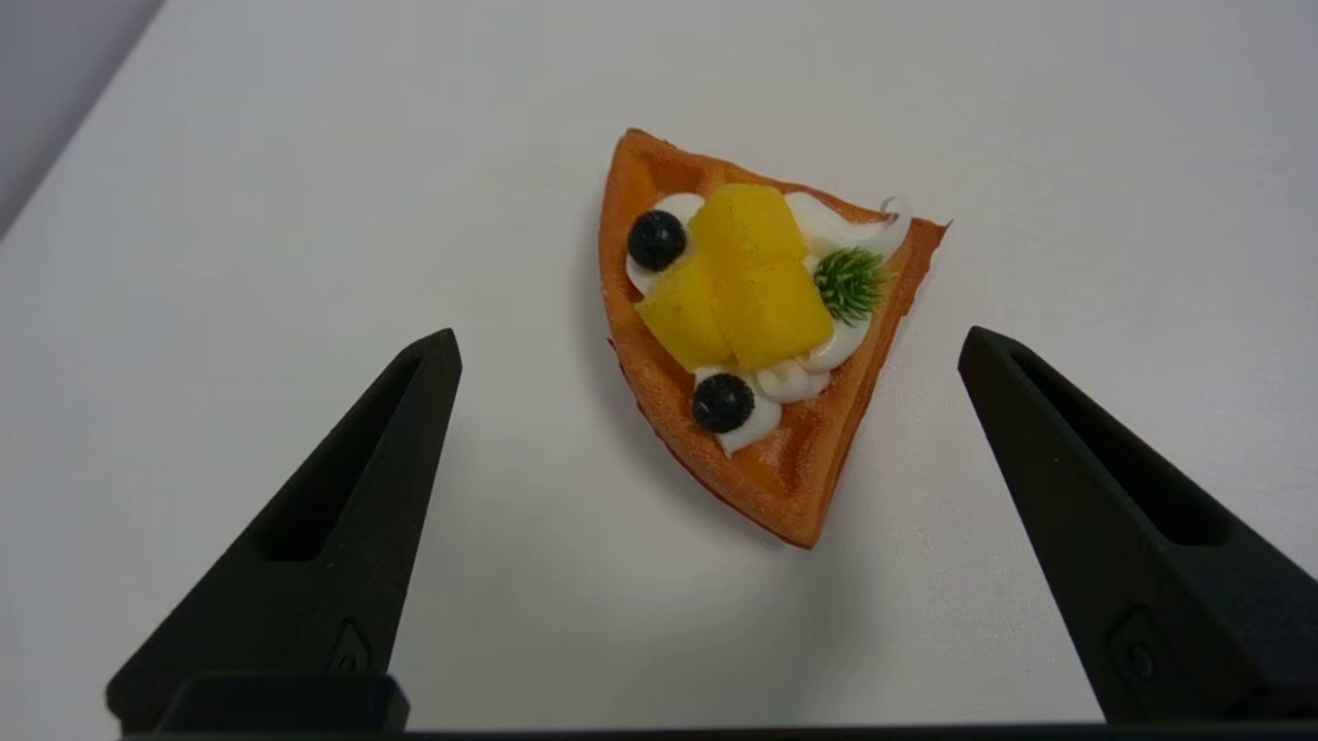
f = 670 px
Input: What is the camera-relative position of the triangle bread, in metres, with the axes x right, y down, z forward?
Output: [0.018, -0.010, 0.139]
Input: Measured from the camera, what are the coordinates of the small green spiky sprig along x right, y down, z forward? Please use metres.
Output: [0.040, -0.021, 0.146]
